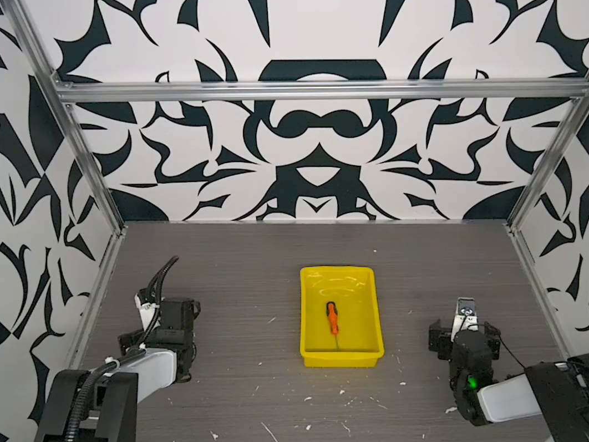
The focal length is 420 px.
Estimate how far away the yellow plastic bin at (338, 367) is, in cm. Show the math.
Real span ≈ 15.9 cm
Edge pixels: (303, 365), (374, 369)
Span in pixels = √((374 − 303)² + (369 − 365)²) = 71 px
Distance = focal length × real span ÷ span in pixels = 420 × 15.9 ÷ 71 = 94.1 cm
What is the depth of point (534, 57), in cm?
91.6
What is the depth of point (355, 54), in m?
0.920
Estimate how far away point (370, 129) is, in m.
1.056
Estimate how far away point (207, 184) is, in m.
1.184
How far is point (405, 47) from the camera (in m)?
0.902
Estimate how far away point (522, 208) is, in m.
1.211
